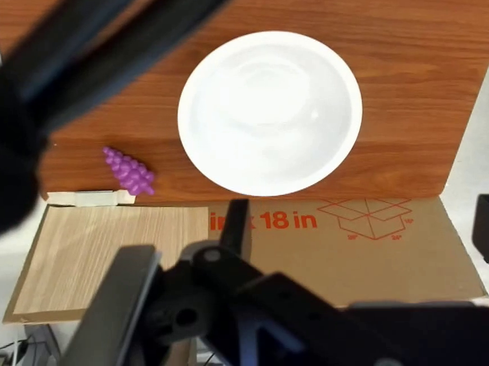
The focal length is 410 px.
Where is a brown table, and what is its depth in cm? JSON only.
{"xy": [411, 28], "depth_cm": 49.8}
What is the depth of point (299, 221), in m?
0.61
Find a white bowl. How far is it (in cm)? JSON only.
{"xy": [269, 125], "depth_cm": 54.3}
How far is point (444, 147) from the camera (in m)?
0.60
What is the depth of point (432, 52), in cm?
51.8
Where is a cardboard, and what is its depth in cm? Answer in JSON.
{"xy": [417, 265], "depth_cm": 57.1}
